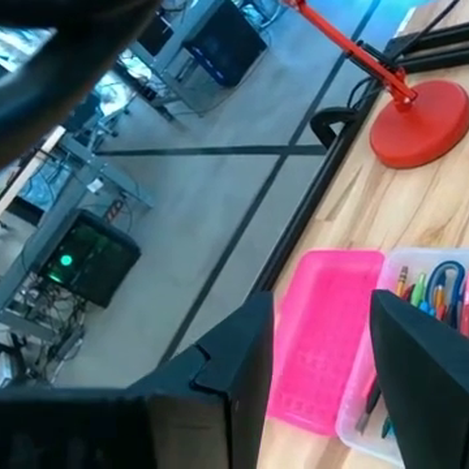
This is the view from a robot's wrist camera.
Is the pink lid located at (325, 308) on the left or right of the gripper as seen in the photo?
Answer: right
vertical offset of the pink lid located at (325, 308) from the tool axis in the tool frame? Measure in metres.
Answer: 0.214 down
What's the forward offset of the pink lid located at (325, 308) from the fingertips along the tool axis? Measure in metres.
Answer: 0.385
